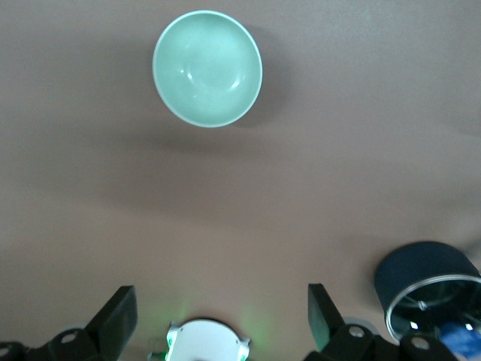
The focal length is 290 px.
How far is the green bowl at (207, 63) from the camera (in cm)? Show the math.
Real size ≈ 13.6 cm
Edge pixels: (152, 68), (261, 68)
Size in the image = 261 − 152 = 109 px
Distance from the camera = focal length × real size / size in the image = 290 × 13.6 / 109 = 36.2 cm
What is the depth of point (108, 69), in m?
0.418
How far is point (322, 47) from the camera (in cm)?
37.4
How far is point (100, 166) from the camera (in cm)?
49.2
